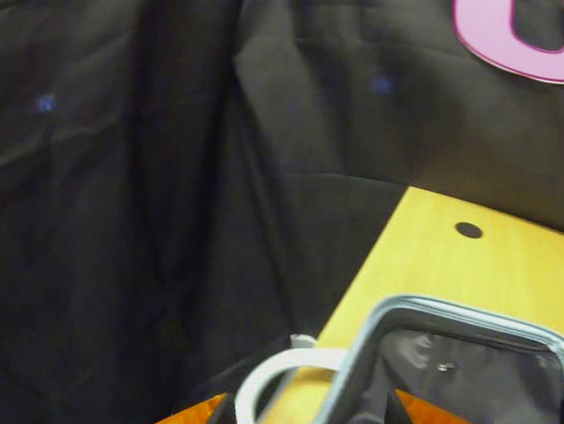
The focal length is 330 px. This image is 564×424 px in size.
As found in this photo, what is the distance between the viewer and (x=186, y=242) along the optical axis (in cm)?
61.3

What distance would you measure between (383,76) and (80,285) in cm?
68.0

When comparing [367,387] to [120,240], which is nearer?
[367,387]

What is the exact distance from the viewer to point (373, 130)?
64.8 cm

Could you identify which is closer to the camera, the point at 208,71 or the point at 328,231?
the point at 208,71

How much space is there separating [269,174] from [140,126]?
13.53 inches

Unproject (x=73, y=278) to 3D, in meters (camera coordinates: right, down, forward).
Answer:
(-0.325, 0.097, 0.413)

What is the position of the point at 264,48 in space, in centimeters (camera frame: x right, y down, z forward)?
(-4.5, -39.4, 60.0)

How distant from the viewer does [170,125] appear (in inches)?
20.54

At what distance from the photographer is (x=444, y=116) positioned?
0.549m

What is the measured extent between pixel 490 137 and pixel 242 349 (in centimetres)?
84.6

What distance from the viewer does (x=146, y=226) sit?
524 mm

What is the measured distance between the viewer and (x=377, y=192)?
72.1cm

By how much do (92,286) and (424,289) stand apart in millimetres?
503

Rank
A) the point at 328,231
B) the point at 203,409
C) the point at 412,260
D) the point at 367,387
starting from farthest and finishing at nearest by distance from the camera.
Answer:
the point at 328,231 → the point at 412,260 → the point at 367,387 → the point at 203,409

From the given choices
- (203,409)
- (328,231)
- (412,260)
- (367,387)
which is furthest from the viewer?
(328,231)

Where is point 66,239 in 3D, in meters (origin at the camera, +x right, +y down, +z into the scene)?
(-0.322, 0.028, 0.402)

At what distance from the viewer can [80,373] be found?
0.414 meters

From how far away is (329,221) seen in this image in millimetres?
786

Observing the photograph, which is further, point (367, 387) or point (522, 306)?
point (522, 306)

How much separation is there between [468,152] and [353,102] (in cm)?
26.2

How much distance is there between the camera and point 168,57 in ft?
1.552

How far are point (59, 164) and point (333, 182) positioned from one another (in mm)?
565
